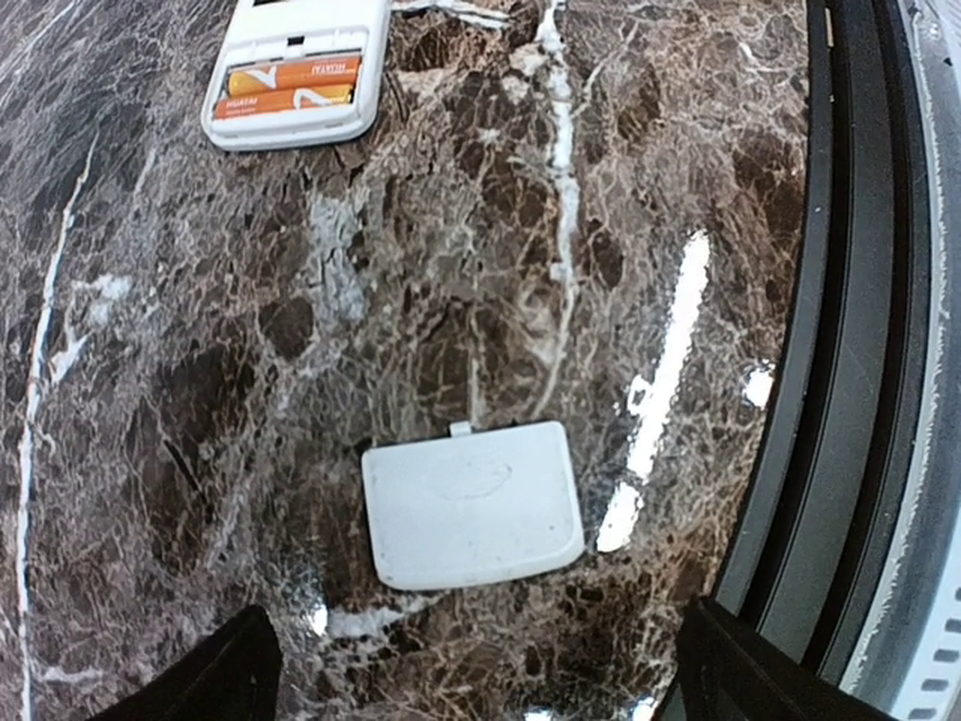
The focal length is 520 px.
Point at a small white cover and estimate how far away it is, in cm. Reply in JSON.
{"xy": [469, 509], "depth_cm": 11.5}
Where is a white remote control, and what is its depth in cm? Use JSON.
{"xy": [298, 71], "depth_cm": 13.0}
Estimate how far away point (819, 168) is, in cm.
13.5
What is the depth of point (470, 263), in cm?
13.2
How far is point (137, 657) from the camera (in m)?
0.115
